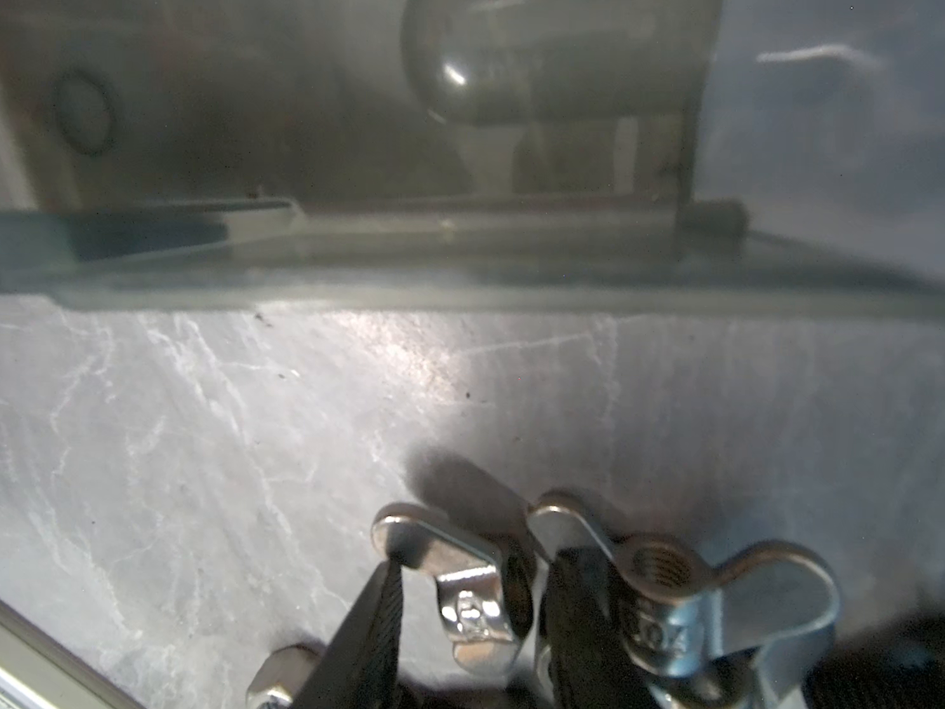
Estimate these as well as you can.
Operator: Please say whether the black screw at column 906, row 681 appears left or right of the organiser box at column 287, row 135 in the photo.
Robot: Right.
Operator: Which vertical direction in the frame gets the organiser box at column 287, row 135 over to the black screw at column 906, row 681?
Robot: Down.
